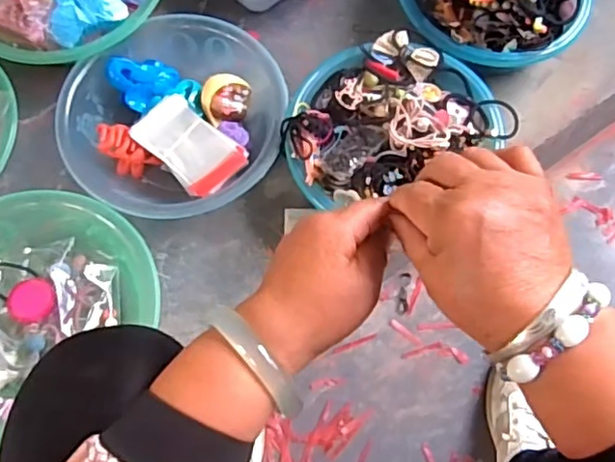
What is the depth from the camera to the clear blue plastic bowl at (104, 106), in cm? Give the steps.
Edges: (54, 113), (288, 113)
Physical size across the view ≈ 25.8 cm
Size in pixels = 288 - 54 = 234 px
Focal length ≈ 610 px
Distance = focal length × physical size / size in pixels = 610 × 25.8 / 234 = 67.3 cm
